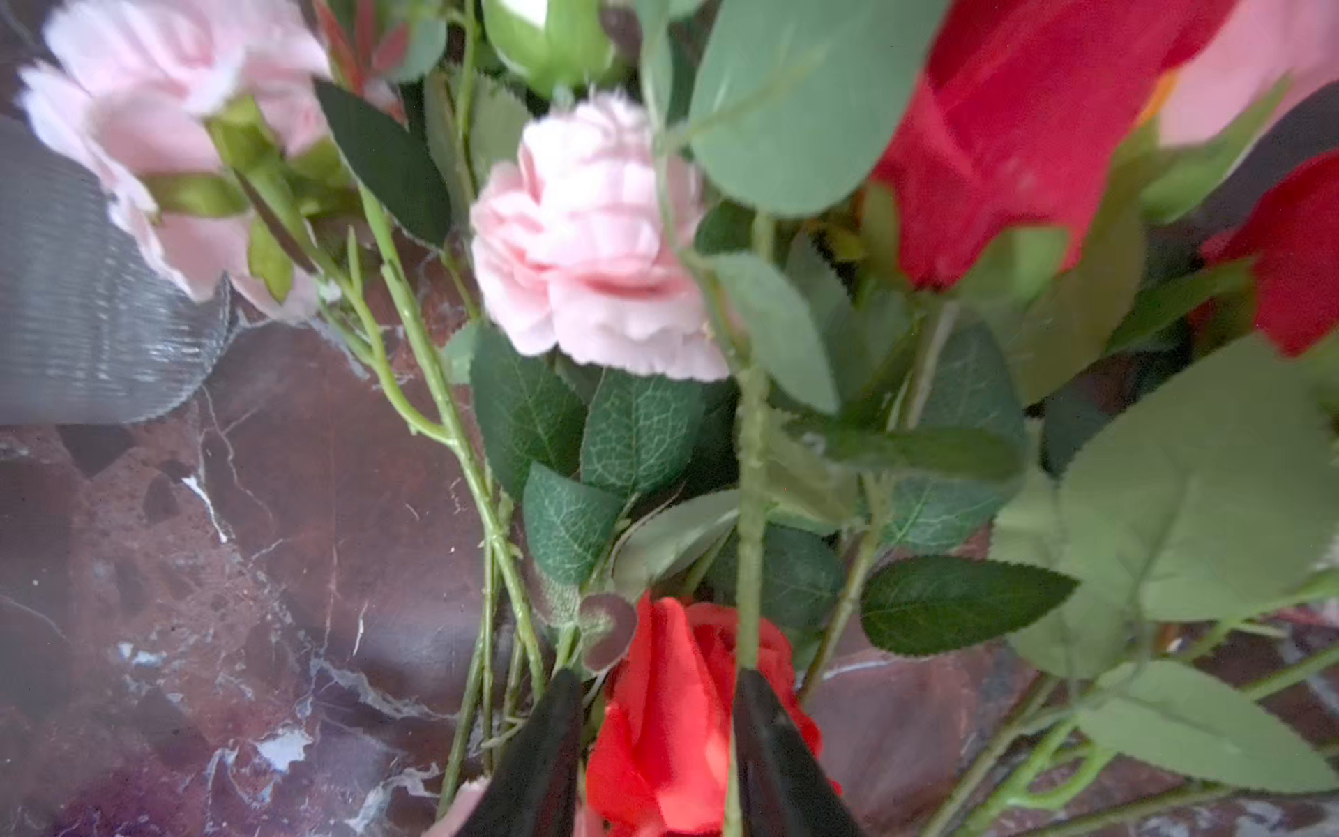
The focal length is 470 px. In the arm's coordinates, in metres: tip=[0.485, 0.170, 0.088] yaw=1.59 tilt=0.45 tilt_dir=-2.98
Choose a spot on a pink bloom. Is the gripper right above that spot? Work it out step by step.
Pink bloom: pixel (588, 286)
Spot straight below the gripper: (655, 621)
Gap right in the image ≈ -0.013 m
Gap up in the image ≈ 0.076 m
Image right, in the arm's axes = (cos(yaw), sin(yaw)) = (cos(1.59), sin(1.59)) = (-0.019, 1.000)
Image up, in the arm's axes = (-sin(yaw), cos(yaw)) = (-1.000, -0.019)
Move = gap right · image right + gap up · image up = -0.013 · (-0.019, 1.000) + 0.076 · (-1.000, -0.019) = (-0.076, -0.014) m
Target = tip + move = (0.485, 0.170) + (-0.076, -0.014) = (0.409, 0.156) m
Length of the move = √((-0.076)² + (-0.014)²) = 0.077 m
Lined up (within 0.02 m)? 0.077 ≥ 0.02, so no
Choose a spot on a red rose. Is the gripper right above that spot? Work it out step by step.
Red rose: pixel (657, 774)
Spot straight below the gripper: (655, 621)
Gap right in the image ≈ 0.001 m
Gap up in the image ≈ -0.027 m
Image right, in the arm's axes = (cos(yaw), sin(yaw)) = (cos(1.59), sin(1.59)) = (-0.019, 1.000)
Image up, in the arm's axes = (-sin(yaw), cos(yaw)) = (-1.000, -0.019)
Move = gap right · image right + gap up · image up = 0.001 · (-0.019, 1.000) + (-0.027) · (-1.000, -0.019) = (0.027, 0.002) m
Target = tip + move = (0.485, 0.170) + (0.027, 0.002) = (0.512, 0.172) m
Length of the move = √(0.027² + 0.002²) = 0.027 m
Lined up (within 0.02 m)? 0.027 ≥ 0.02, so no
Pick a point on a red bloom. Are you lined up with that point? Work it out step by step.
Red bloom: pixel (1043, 74)
Spot straight below the gripper: (655, 621)
Gap right in the image ≈ 0.061 m
Gap up in the image ≈ 0.099 m
Image right, in the arm's axes = (cos(yaw), sin(yaw)) = (cos(1.59), sin(1.59)) = (-0.019, 1.000)
Image up, in the arm's axes = (-sin(yaw), cos(yaw)) = (-1.000, -0.019)
Move = gap right · image right + gap up · image up = 0.061 · (-0.019, 1.000) + 0.099 · (-1.000, -0.019) = (-0.100, 0.059) m
Target = tip + move = (0.485, 0.170) + (-0.100, 0.059) = (0.385, 0.229) m
Length of the move = √((-0.100)² + 0.059²) = 0.116 m
Lined up (within 0.02 m)? 0.116 ≥ 0.02, so no
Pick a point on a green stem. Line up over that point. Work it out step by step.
Green stem: pixel (1043, 687)
Spot straight below the gripper: (655, 621)
Gap right in the image ≈ 0.119 m
Gap up in the image ≈ -0.029 m
Image right, in the arm's axes = (cos(yaw), sin(yaw)) = (cos(1.59), sin(1.59)) = (-0.019, 1.000)
Image up, in the arm's axes = (-sin(yaw), cos(yaw)) = (-1.000, -0.019)
Move = gap right · image right + gap up · image up = 0.119 · (-0.019, 1.000) + (-0.029) · (-1.000, -0.019) = (0.027, 0.120) m
Target = tip + move = (0.485, 0.170) + (0.027, 0.120) = (0.512, 0.290) m
Length of the move = √(0.027² + 0.120²) = 0.123 m
Lined up before moving (within 0.02 m)? 0.123 ≥ 0.02, so no
